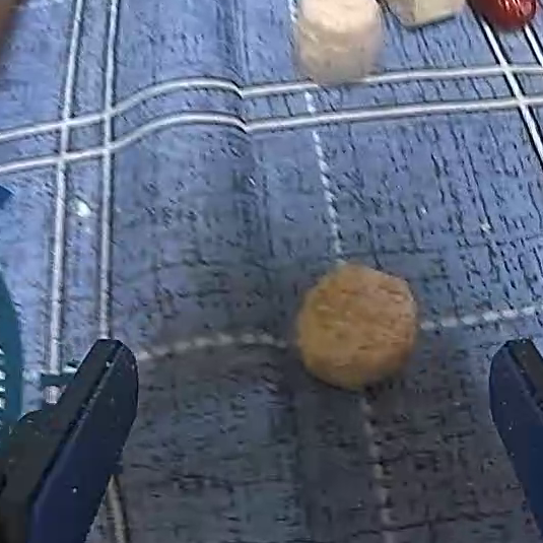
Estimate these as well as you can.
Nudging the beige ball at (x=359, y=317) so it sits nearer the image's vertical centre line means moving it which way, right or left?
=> left
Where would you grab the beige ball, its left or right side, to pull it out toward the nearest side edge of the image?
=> right
